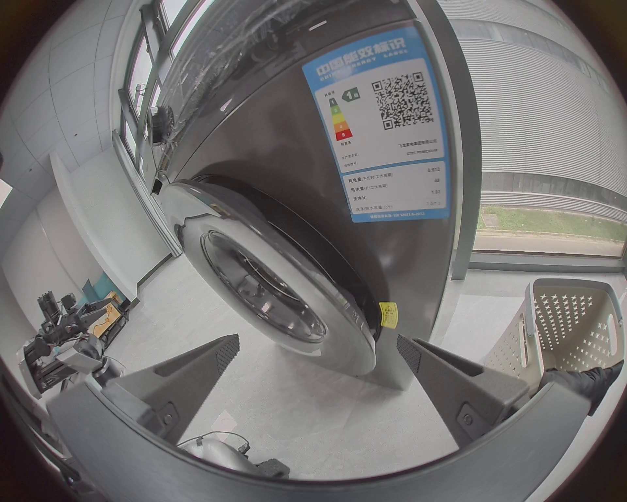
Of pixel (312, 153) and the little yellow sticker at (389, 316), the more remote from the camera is the little yellow sticker at (389, 316).
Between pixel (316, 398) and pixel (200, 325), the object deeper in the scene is pixel (200, 325).
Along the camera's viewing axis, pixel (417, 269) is 12 centimetres out.
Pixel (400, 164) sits 8 centimetres from the camera.
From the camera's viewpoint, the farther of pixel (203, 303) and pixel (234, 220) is pixel (203, 303).
